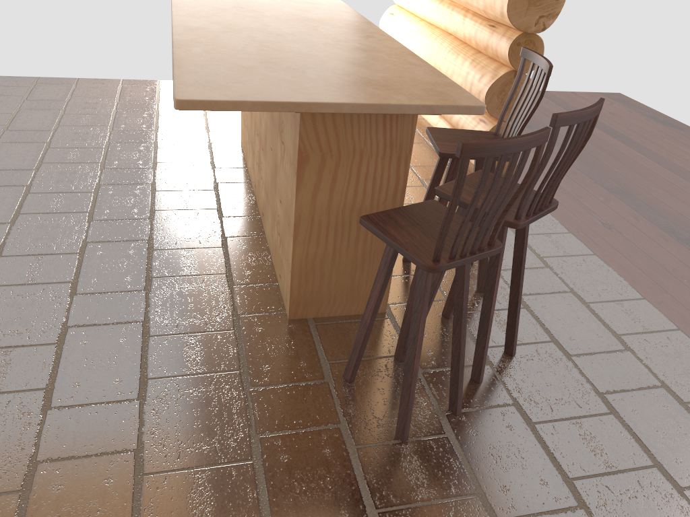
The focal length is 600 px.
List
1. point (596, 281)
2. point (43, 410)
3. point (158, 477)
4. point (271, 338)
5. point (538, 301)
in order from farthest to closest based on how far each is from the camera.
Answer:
point (596, 281) → point (538, 301) → point (271, 338) → point (43, 410) → point (158, 477)

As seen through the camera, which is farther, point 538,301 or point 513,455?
point 538,301

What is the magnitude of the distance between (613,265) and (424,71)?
80.8 inches

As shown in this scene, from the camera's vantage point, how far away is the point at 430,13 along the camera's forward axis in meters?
5.85

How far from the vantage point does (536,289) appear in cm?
359

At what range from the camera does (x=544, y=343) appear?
3.14m

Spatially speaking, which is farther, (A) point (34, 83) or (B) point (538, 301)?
(A) point (34, 83)

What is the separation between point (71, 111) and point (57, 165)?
1.26 meters

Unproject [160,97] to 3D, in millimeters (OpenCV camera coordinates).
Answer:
(-1868, -1630, 6034)

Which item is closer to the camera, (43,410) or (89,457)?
(89,457)

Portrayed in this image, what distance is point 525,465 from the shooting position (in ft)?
7.99

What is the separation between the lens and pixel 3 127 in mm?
4966

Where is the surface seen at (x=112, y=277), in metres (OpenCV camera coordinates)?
(-1.28, 0.10, 3.29)

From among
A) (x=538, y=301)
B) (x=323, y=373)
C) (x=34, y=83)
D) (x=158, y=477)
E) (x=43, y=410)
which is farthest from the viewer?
(x=34, y=83)

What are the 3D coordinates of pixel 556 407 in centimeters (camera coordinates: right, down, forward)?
(97, 68, 274)

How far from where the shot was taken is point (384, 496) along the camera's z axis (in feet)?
7.36

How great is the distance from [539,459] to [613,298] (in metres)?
1.50

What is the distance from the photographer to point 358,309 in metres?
3.19

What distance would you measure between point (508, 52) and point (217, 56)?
8.80 ft

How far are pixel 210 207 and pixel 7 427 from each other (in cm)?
206

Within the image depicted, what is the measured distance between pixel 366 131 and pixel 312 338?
1.06 metres

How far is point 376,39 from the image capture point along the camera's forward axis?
326 cm

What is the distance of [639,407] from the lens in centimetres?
279
